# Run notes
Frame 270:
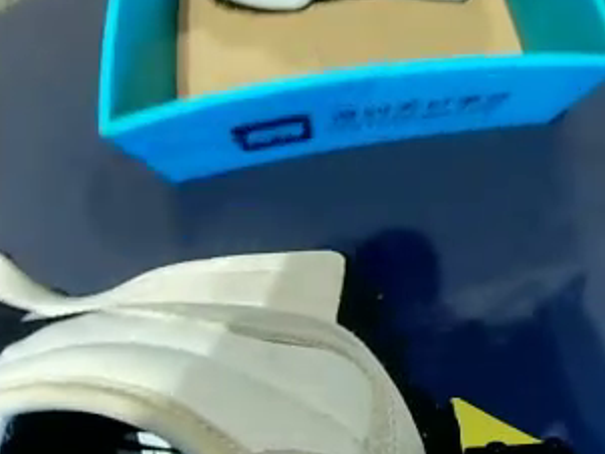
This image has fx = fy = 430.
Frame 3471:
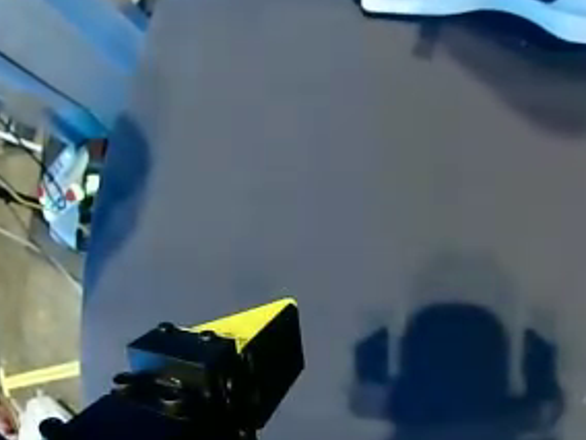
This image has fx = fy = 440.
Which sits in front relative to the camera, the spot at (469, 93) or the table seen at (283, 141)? spot at (469, 93)
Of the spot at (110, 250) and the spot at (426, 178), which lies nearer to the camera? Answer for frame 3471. spot at (426, 178)
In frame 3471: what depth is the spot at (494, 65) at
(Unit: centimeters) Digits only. 26.8
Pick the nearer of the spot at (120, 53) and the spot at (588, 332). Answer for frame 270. spot at (120, 53)
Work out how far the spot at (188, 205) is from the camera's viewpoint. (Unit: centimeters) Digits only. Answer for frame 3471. 34.5
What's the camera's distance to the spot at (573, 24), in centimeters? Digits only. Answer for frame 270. 27.6
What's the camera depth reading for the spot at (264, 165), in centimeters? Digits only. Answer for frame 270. 37.9
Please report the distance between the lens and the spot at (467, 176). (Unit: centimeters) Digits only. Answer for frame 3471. 26.5
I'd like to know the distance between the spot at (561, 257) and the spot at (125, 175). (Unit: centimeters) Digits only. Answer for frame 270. 43.0
